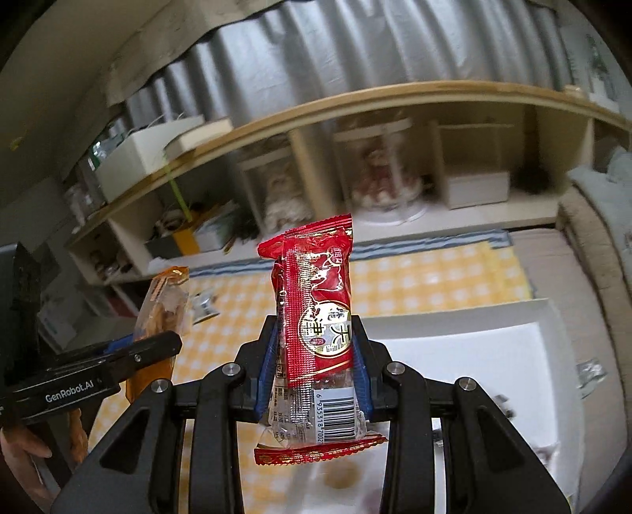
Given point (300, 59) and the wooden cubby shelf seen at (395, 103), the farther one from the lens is point (300, 59).
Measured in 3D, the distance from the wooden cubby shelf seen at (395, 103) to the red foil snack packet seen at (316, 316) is 36.4 centimetres.
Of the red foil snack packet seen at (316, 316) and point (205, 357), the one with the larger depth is point (205, 357).
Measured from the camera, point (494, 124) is 35.1 centimetres away.
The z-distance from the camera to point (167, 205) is 79.7 centimetres.
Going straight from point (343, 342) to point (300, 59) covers 71.2 centimetres.
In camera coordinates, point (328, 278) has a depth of 11.5 centimetres.
